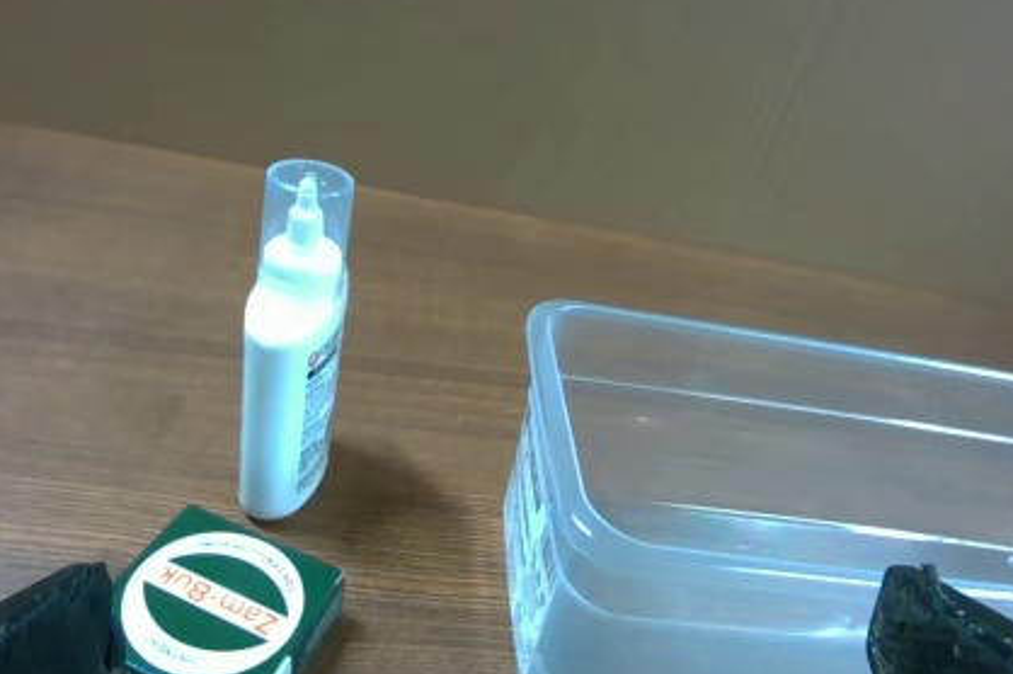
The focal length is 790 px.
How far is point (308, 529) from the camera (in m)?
0.31
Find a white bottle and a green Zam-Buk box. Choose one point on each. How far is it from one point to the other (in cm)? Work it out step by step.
White bottle: pixel (294, 311), depth ≈ 26.6 cm
Green Zam-Buk box: pixel (224, 595), depth ≈ 25.2 cm
Difference across the image ≈ 9.4 cm
Depth difference = 26.6 - 25.2 = 1.4 cm
Straight-line distance = √(difference across the image² + depth difference²) = √(9.4² + 1.4²) = 9.5 cm
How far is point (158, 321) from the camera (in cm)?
40.8
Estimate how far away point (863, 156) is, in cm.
61.6
